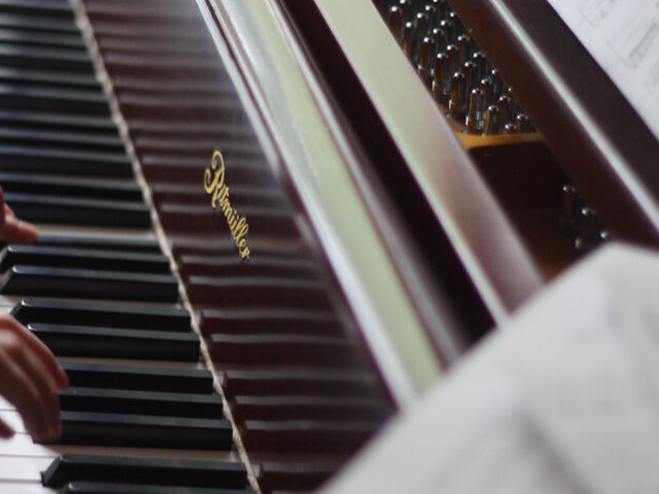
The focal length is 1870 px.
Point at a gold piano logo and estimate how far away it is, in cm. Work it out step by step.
Location: (226, 202)
Edge pixels: (209, 157), (246, 258)
Apparent span = √((246 − 209)² + (258 − 157)²) = 108 px
True span ≈ 5.3 cm
Depth = focal length × true span ÷ apparent span = 1870 × 5.3 ÷ 108 = 91.8 cm
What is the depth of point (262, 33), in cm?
87.3
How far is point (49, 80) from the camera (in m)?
1.141
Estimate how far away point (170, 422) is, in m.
0.877
